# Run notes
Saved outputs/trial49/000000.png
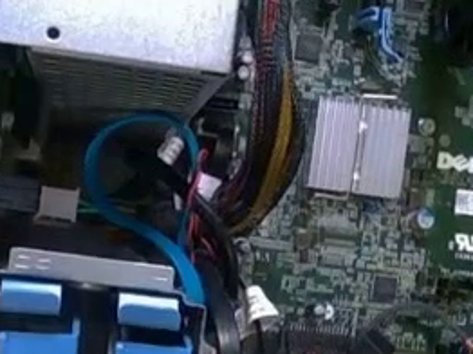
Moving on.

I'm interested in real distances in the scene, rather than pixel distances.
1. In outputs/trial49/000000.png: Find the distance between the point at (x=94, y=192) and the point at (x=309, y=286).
about 12.9 cm
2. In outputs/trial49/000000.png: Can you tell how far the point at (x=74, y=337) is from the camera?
about 18.4 cm
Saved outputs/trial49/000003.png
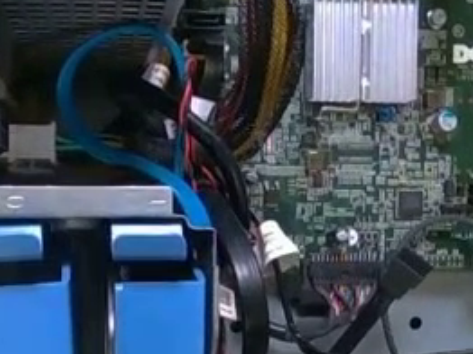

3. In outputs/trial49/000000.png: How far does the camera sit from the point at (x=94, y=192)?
about 25.0 cm
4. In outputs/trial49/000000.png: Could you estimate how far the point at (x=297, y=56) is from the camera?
about 34.2 cm
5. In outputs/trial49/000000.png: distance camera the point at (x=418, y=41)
about 35.4 cm
